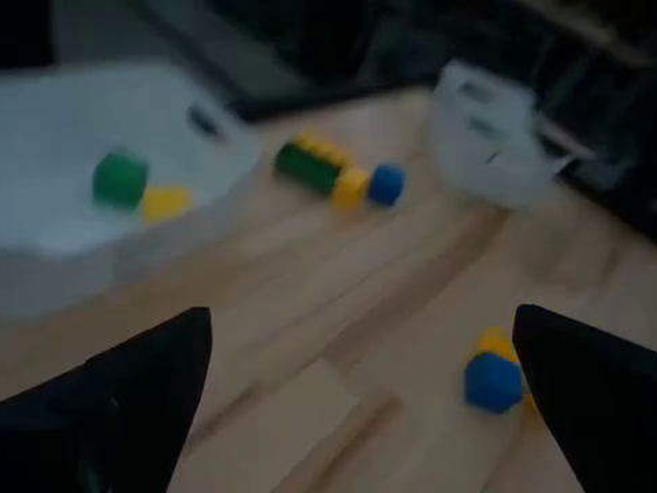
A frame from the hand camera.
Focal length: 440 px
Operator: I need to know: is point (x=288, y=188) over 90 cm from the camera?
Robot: No
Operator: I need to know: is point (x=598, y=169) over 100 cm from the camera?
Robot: No
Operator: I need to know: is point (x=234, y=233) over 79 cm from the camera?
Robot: No
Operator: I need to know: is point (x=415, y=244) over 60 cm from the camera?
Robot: No
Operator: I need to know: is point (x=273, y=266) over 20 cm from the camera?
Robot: Yes
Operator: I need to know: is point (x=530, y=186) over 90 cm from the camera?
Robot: No
